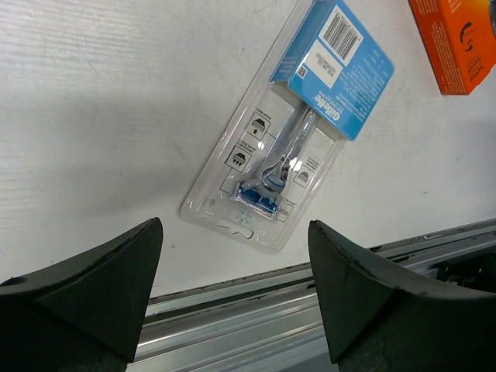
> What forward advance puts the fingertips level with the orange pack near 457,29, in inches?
7.4
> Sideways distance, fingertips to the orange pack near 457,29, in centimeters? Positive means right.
18.2
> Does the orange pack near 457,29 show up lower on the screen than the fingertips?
no
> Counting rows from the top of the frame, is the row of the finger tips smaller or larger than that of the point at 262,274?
smaller
